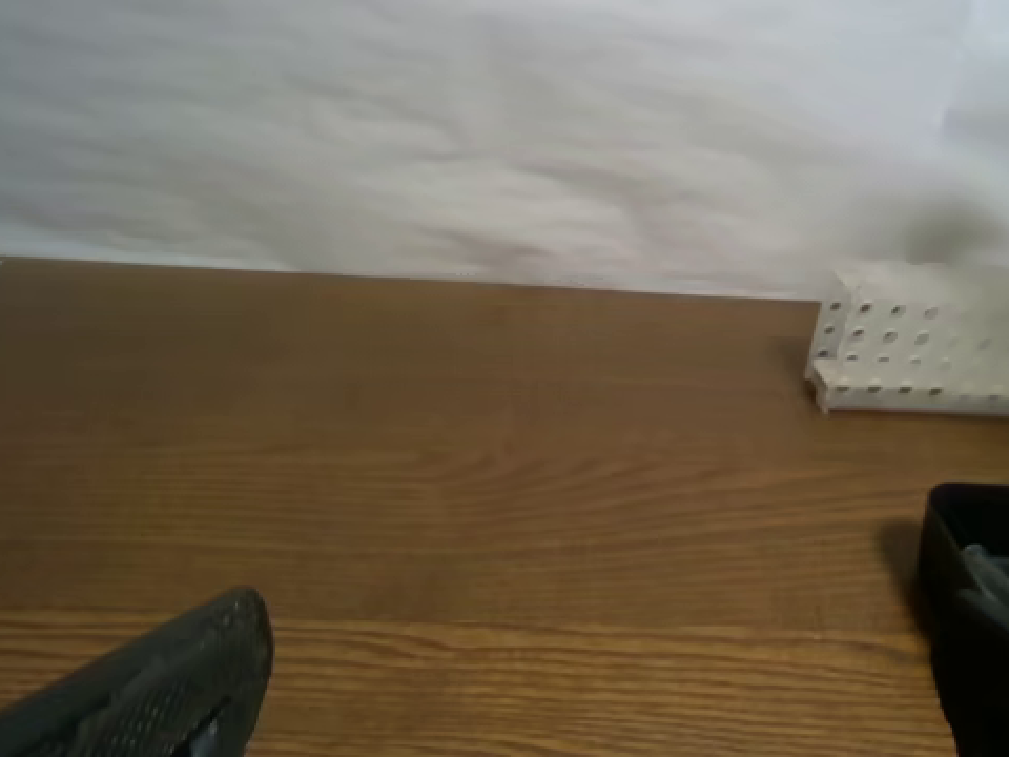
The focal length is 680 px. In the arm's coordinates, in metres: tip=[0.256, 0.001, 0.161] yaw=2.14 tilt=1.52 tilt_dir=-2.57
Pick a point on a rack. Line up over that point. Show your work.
Rack: at (959, 348)
Spot straight below the gripper: below the picture
Gap right in the picture ≈ 0.241 m
Gap up in the picture ≈ 0.350 m
Picture right, in the arm's axes = (cos(yaw), sin(yaw)) = (cos(2.14), sin(2.14)) = (-0.539, 0.842)
Picture up, in the arm's axes = (-sin(yaw), cos(yaw)) = (-0.842, -0.539)
Move = gap right × picture right + gap up × picture up = 0.241 × (-0.539, 0.842) + 0.350 × (-0.842, -0.539) = (-0.425, 0.014) m
New position = tip + move = (0.256, 0.001) + (-0.425, 0.014) = (-0.169, 0.015) m
Length of the move = √((-0.425)² + 0.014²) = 0.425 m
Lined up to begin with (within 0.02 m)? 0.425 ≥ 0.02, so no
